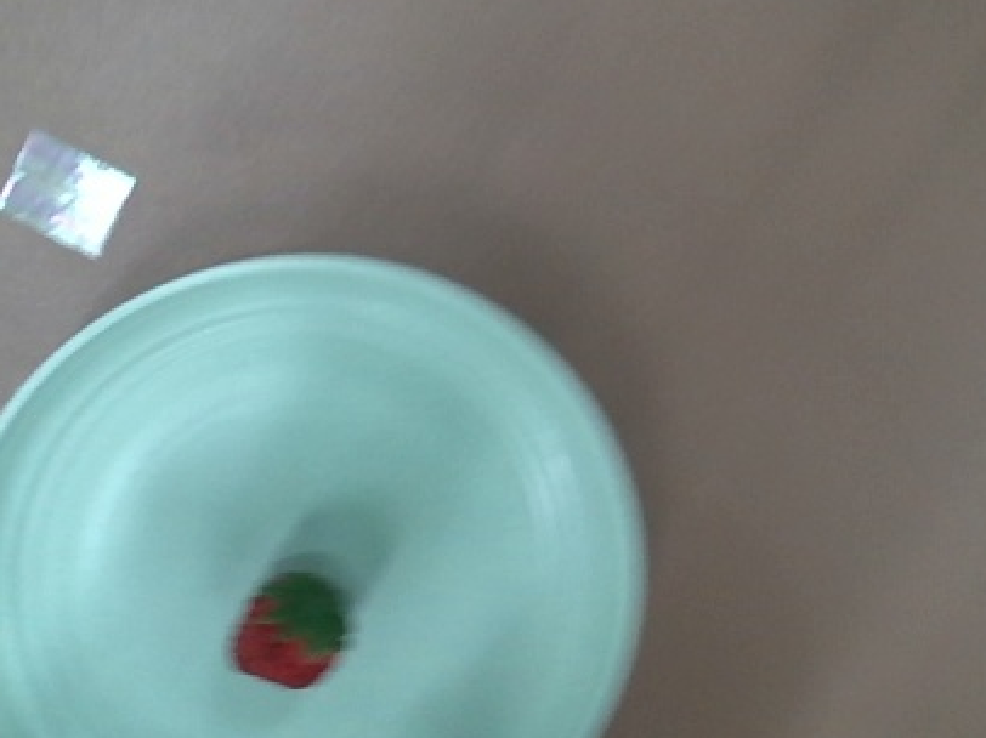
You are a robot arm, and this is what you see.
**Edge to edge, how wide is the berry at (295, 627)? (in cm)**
Close to 2.9 cm.

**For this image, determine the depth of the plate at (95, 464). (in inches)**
Looks like 10.5 in.

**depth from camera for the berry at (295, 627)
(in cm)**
26.2 cm or so.

